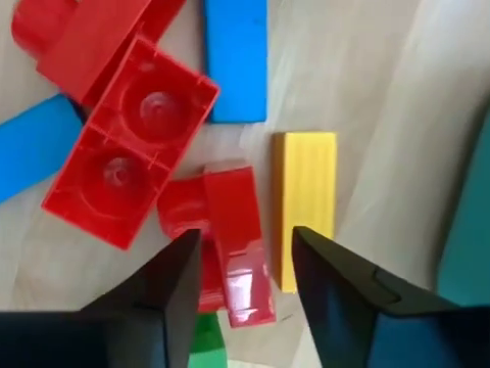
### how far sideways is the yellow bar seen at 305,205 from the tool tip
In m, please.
right: 0.03 meters

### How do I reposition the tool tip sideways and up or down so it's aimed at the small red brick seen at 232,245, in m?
left: 0.00 meters, then down: 0.01 meters

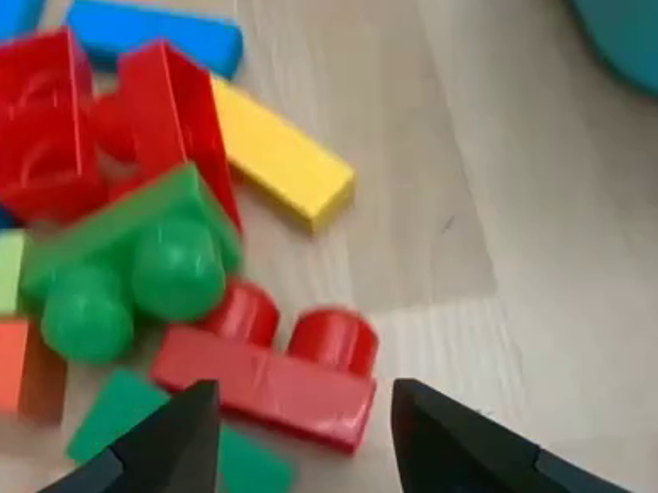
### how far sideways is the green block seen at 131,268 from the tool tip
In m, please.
left: 0.05 meters

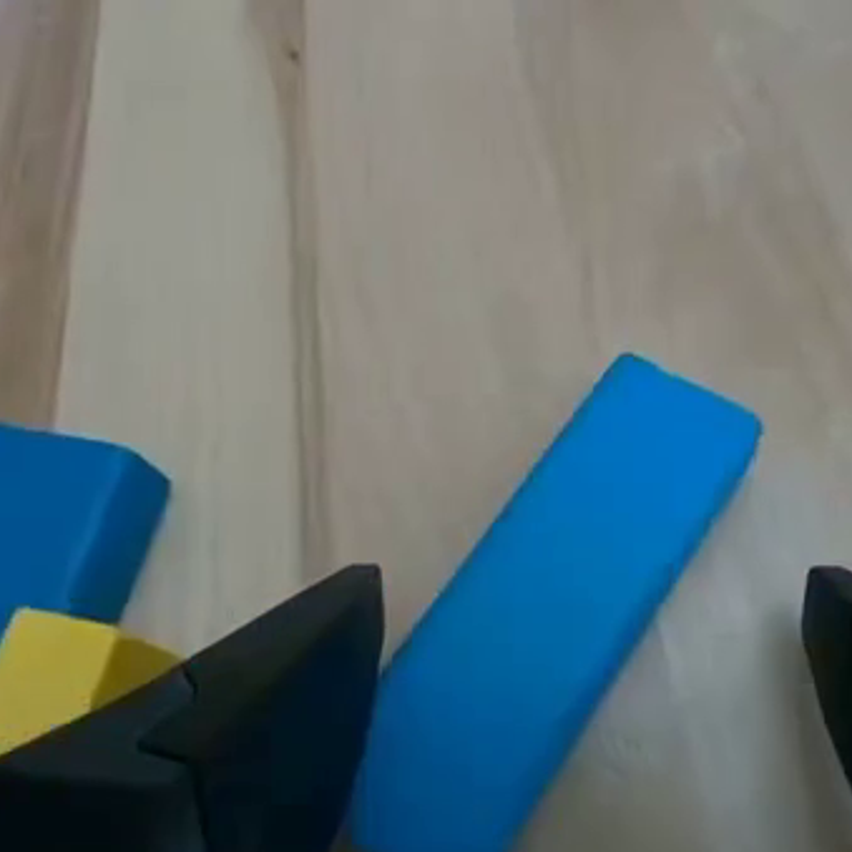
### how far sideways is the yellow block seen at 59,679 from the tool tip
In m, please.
left: 0.07 meters

